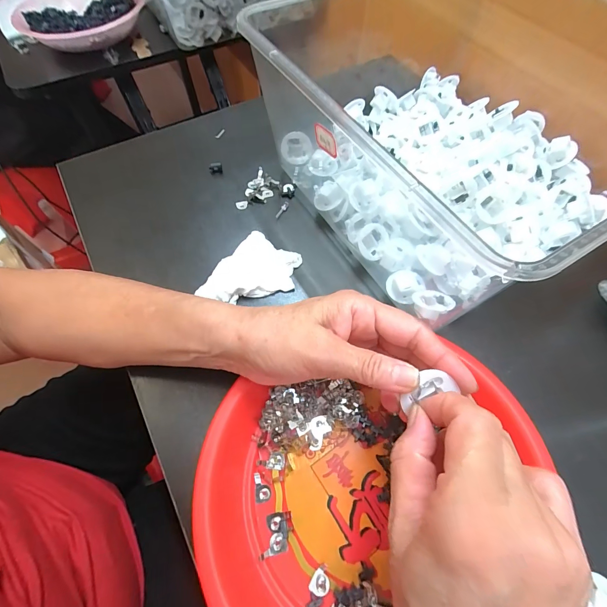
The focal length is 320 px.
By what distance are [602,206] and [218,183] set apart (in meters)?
0.402

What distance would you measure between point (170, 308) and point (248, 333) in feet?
0.232

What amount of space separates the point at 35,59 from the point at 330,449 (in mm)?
724

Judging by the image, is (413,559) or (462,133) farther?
(462,133)

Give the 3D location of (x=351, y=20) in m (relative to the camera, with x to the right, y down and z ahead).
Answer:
(0.078, -0.459, 0.523)

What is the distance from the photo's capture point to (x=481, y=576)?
0.360ft

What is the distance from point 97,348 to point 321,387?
0.563 ft

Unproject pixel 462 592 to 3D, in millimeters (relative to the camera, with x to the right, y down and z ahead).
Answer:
(56, 101, 113)

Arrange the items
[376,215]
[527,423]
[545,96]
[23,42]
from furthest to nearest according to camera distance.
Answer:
[23,42] > [545,96] > [376,215] > [527,423]

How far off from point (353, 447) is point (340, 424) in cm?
1.8

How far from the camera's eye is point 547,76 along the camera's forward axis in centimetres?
36.2

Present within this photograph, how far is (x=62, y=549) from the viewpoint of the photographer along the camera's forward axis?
266 mm

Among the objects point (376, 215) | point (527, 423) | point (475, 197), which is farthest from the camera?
point (376, 215)

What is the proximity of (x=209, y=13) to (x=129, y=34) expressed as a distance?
0.139m

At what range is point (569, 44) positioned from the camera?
32.9 centimetres

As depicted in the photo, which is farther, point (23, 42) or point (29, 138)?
point (29, 138)

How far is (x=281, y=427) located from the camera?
9.61 inches

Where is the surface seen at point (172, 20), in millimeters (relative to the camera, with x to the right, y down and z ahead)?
(-193, -416, 474)

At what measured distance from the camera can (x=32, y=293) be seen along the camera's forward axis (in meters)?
0.252

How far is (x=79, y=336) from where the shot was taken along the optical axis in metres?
0.239

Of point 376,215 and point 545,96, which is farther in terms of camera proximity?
point 545,96

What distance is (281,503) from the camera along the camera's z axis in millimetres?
224

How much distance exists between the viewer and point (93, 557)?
284 millimetres
